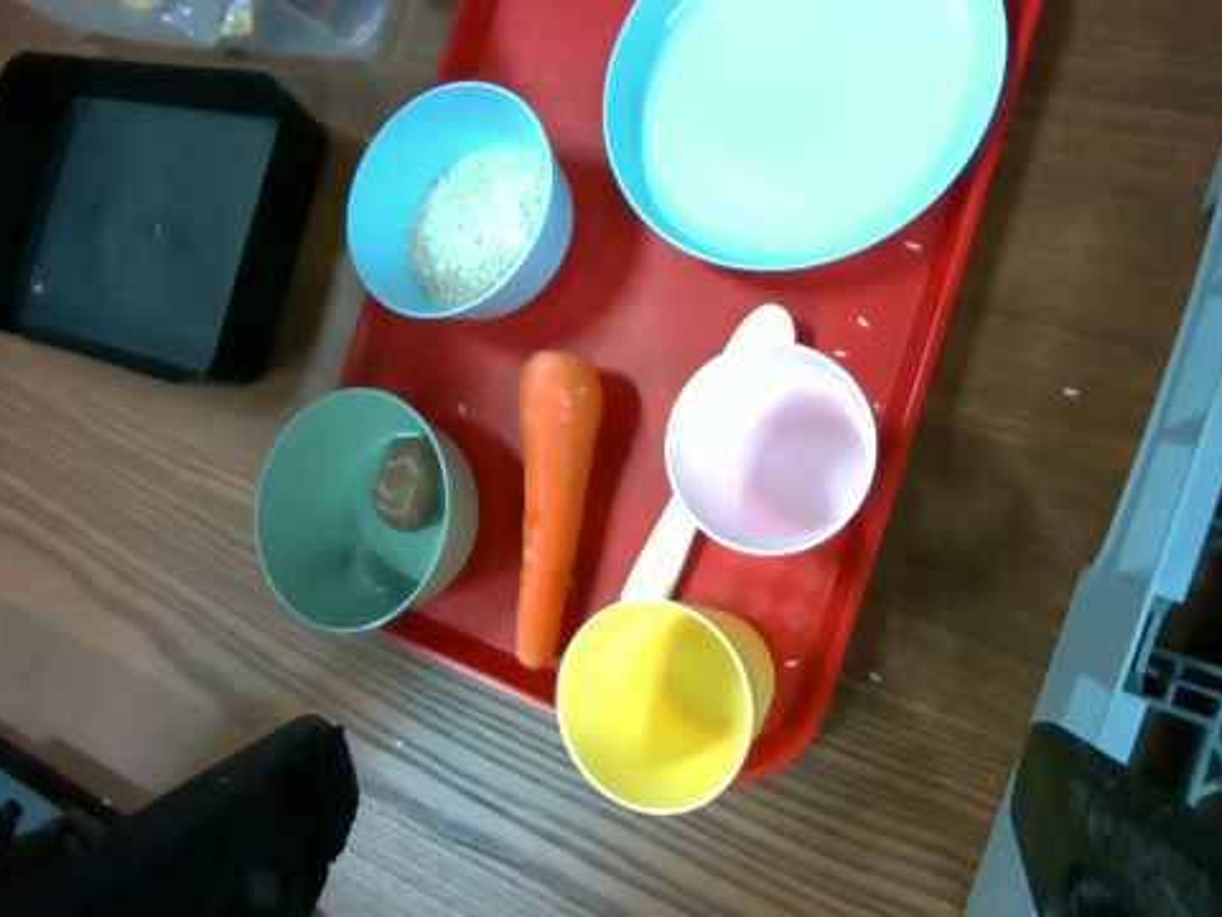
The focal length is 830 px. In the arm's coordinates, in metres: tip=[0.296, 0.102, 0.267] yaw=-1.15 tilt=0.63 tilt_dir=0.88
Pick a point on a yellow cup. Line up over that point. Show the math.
Yellow cup: pixel (668, 663)
Spot straight below the gripper: (876, 618)
Offset right in the image ≈ -0.088 m
Offset up in the image ≈ -0.021 m
Image right, in the arm's axes = (cos(yaw), sin(yaw)) = (cos(-1.15), sin(-1.15)) = (0.408, -0.913)
Image up, in the arm's axes = (-sin(yaw), cos(yaw)) = (0.913, 0.408)
Move = offset right × image right + offset up × image up = -0.088 × (0.408, -0.913) + (-0.021) × (0.913, 0.408) = (-0.055, 0.072) m
Goal = tip + move = (0.296, 0.102) + (-0.055, 0.072) = (0.241, 0.174) m
Distance to move = √((-0.055)² + 0.072²) = 0.091 m
Lined up before moving (within 0.02 m)? 0.091 ≥ 0.02, so no
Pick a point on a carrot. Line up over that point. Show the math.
Carrot: pixel (561, 393)
Spot straight below the gripper: (876, 618)
Offset right in the image ≈ -0.134 m
Offset up in the image ≈ 0.099 m
Image right, in the arm's axes = (cos(yaw), sin(yaw)) = (cos(-1.15), sin(-1.15)) = (0.408, -0.913)
Image up, in the arm's axes = (-sin(yaw), cos(yaw)) = (0.913, 0.408)
Move = offset right × image right + offset up × image up = -0.134 × (0.408, -0.913) + 0.099 × (0.913, 0.408) = (0.036, 0.163) m
Goal = tip + move = (0.296, 0.102) + (0.036, 0.163) = (0.332, 0.265) m
Distance to move = √(0.036² + 0.163²) = 0.167 m
Lined up before moving (within 0.02 m)? 0.167 ≥ 0.02, so no
